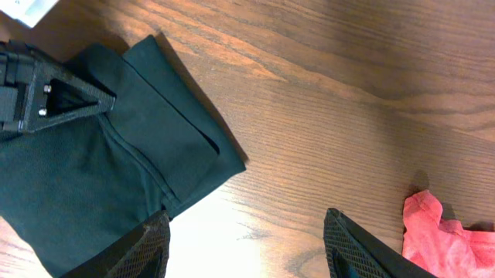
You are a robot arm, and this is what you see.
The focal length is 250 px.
measured fingertip distance to the black cloth at (119,165): 0.228 m
fingertip move to the coral-red garment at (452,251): right 0.234 m, down 0.163 m, forward 0.133 m
